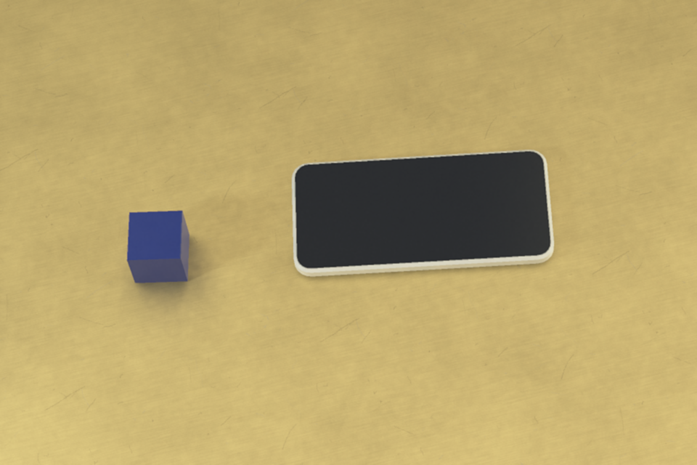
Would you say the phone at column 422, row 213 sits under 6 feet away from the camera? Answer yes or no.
yes
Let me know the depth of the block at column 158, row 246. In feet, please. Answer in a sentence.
Its depth is about 3.9 feet.
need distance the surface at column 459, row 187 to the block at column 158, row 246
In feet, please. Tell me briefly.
Close to 0.6 feet.
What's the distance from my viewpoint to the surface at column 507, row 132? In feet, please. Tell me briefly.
Close to 4.1 feet.
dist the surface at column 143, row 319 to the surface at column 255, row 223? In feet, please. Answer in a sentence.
It's about 0.3 feet.
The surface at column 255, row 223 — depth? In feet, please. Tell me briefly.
About 4.0 feet from the camera.
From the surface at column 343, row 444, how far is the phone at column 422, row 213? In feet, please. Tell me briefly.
Around 0.5 feet, point to point.
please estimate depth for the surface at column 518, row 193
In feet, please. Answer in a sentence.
I'd estimate 4.0 feet.
